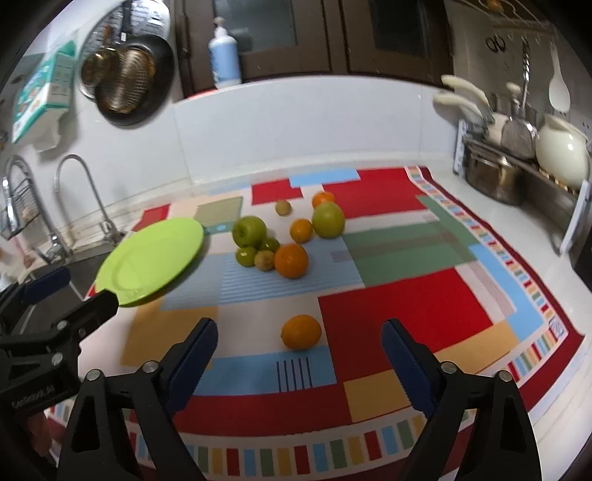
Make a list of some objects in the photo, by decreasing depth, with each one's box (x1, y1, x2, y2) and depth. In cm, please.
1. metal faucet: [54, 154, 125, 246], 41.7 cm
2. brown round fruit: [275, 200, 292, 216], 38.8 cm
3. orange fruit: [312, 191, 335, 208], 37.8 cm
4. green plate: [95, 218, 204, 305], 32.8 cm
5. orange fruit: [290, 219, 313, 243], 31.5 cm
6. green apple: [312, 201, 345, 238], 31.0 cm
7. green apple: [232, 216, 267, 248], 30.1 cm
8. green apple: [258, 237, 280, 253], 29.9 cm
9. green apple: [235, 247, 258, 267], 28.8 cm
10. brown round fruit: [254, 250, 275, 272], 27.7 cm
11. orange fruit: [274, 243, 308, 279], 25.4 cm
12. orange fruit: [281, 315, 322, 350], 18.7 cm

